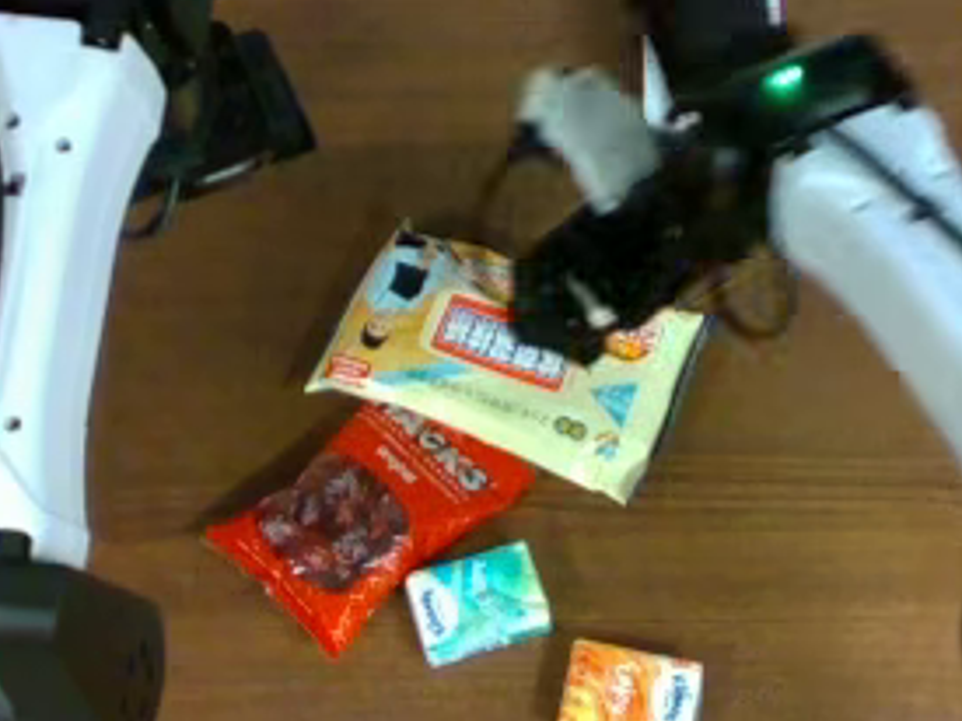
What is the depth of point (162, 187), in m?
0.710
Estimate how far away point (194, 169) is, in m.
0.714
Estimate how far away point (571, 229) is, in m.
0.791
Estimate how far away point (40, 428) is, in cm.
50.3
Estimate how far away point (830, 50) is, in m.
0.660
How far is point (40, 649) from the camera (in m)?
0.486
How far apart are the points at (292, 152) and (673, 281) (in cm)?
20.3
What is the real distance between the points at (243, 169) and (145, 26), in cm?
18.9
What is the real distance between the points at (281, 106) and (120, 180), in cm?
21.2
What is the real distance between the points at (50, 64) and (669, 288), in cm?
36.7
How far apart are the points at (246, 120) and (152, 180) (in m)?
0.051
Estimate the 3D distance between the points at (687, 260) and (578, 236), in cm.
5.5
